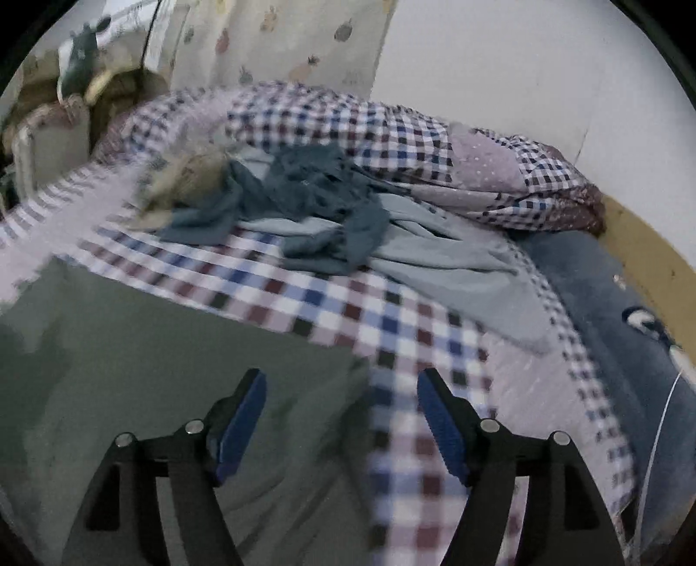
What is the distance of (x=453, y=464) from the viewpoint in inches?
2.65

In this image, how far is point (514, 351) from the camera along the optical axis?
35.4 cm

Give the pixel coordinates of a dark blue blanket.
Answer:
(609,304)

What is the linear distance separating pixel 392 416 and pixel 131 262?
389 millimetres

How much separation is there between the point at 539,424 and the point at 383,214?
0.435 metres

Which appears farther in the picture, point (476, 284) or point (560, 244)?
point (560, 244)

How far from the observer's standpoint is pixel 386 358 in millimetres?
293

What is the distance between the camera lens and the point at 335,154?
61.9 cm

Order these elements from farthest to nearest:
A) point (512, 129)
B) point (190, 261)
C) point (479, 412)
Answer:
1. point (512, 129)
2. point (190, 261)
3. point (479, 412)

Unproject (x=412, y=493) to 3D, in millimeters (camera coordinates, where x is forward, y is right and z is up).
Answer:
(175, 57, -158)

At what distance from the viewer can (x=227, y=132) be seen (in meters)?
0.600

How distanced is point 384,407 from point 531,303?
433 millimetres

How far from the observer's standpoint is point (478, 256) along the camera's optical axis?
467 mm

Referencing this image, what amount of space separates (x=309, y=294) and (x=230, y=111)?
2.137ft

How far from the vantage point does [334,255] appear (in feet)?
1.245

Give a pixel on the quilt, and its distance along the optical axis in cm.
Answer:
(370, 314), 33.0 cm

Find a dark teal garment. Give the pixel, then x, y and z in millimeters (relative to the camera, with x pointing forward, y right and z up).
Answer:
[313, 196], at (453, -52, 190)

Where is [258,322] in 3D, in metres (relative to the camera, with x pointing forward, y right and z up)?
(0.273, -0.089, -0.022)

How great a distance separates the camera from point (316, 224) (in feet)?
1.424

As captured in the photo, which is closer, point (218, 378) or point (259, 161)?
point (218, 378)
